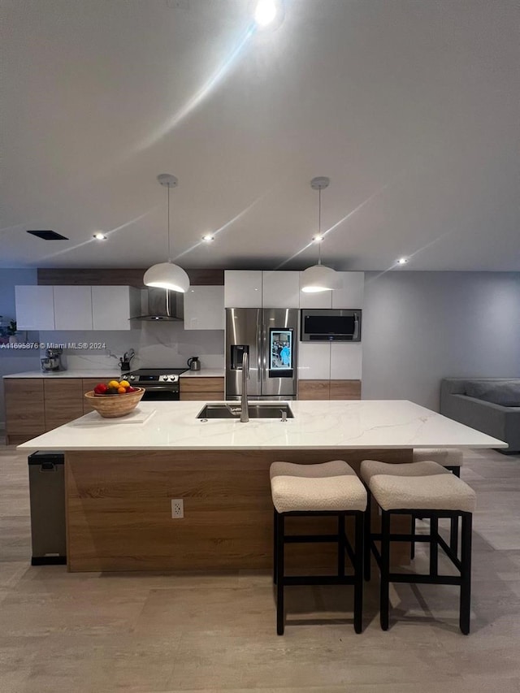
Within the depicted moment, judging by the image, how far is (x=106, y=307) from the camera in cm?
435

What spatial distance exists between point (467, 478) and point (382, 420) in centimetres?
185

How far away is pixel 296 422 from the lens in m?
2.05

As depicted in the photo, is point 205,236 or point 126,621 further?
point 205,236

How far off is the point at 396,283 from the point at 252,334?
95.9 inches

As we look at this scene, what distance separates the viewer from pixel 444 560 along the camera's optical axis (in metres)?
1.98

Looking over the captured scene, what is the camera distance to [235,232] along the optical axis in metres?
3.04

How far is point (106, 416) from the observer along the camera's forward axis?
79.9 inches

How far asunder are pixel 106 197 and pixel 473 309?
5.05 m

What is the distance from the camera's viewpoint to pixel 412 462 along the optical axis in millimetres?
1938

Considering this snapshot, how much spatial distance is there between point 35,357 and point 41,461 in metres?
3.50

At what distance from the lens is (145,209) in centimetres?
248

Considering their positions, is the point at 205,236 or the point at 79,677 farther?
the point at 205,236

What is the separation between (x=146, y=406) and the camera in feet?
7.97

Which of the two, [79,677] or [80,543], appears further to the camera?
[80,543]

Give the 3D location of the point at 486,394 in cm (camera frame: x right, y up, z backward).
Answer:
(316, -67, -443)

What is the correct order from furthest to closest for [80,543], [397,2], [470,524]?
1. [80,543]
2. [470,524]
3. [397,2]

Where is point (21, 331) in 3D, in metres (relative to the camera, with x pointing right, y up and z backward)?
(-3.50, 0.21, -4.66)

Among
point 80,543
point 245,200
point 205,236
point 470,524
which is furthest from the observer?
point 205,236

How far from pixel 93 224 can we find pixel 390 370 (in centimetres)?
425

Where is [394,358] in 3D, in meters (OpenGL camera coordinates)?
(2.05, -0.19, -4.83)

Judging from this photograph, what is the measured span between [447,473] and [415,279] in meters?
3.75

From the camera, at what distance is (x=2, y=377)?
4.77 m
